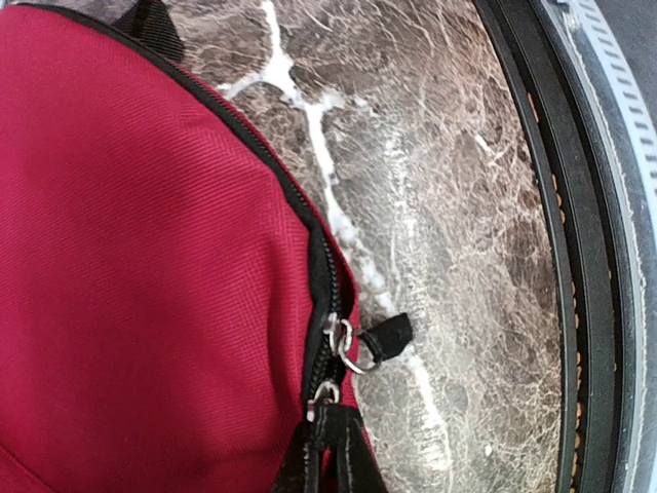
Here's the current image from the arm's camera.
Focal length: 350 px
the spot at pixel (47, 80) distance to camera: 0.085m.
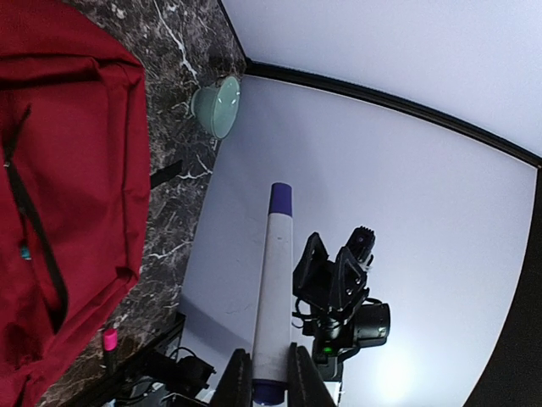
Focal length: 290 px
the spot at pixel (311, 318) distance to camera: 0.405m.
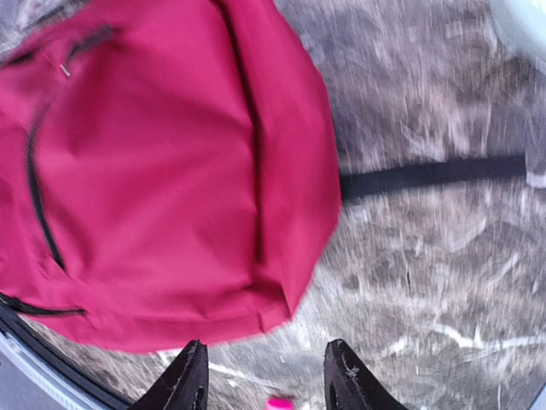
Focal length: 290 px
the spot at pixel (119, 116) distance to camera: 0.177m.
